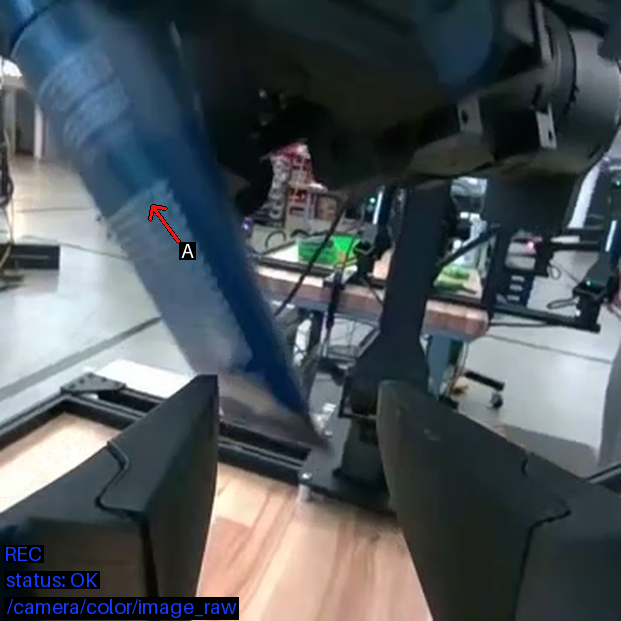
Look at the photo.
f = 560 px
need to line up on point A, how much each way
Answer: 2.6 centimetres to the left; 4.1 centimetres up
